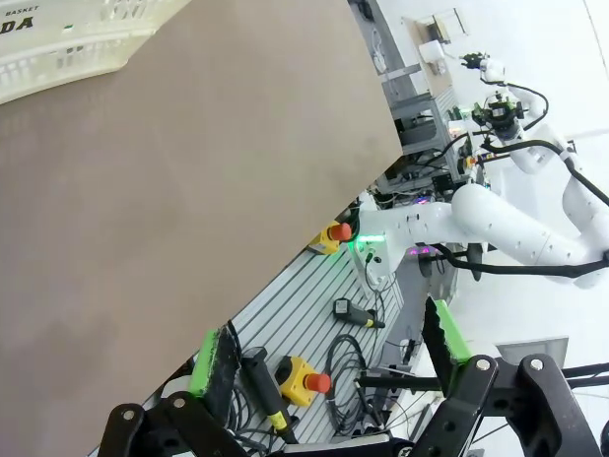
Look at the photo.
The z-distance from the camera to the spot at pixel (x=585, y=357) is 2.44 m.
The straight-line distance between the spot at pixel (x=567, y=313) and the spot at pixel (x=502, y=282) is 0.98 m.
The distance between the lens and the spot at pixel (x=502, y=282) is 3.79 m.
